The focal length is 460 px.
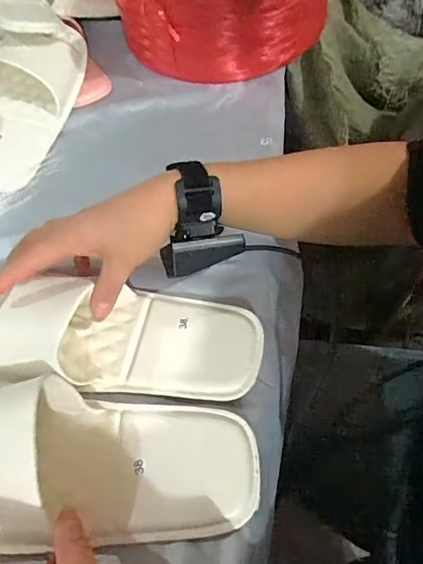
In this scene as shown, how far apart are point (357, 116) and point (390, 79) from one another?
11.9cm

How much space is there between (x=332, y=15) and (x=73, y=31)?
42.3 cm

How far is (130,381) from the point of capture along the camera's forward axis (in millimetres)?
381

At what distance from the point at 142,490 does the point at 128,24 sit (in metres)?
0.57

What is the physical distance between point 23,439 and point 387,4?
3.146ft

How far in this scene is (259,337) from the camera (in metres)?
0.39

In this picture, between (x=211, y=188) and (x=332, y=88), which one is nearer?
(x=211, y=188)

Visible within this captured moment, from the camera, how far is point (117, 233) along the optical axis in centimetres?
36.6

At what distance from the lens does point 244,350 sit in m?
0.38

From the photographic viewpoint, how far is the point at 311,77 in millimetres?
654

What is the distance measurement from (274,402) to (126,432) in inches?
4.80

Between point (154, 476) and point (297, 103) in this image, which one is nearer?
point (154, 476)

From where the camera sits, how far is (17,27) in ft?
1.83

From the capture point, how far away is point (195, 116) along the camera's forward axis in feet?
1.86

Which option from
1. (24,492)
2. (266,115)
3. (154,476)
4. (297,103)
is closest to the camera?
(24,492)

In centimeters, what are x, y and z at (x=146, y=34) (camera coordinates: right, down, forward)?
(-8.3, -32.0, 58.4)

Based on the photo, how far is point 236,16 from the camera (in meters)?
0.50

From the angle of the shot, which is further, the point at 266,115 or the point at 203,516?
the point at 266,115

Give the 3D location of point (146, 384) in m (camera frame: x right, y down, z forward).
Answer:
(-0.053, 0.083, 0.378)

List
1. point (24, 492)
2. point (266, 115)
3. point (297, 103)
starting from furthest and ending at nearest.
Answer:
point (297, 103)
point (266, 115)
point (24, 492)

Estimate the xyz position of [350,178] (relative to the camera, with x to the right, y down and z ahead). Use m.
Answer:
(0.117, -0.088, 0.381)

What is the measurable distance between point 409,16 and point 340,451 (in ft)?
2.82

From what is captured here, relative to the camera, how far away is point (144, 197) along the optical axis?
1.180 feet
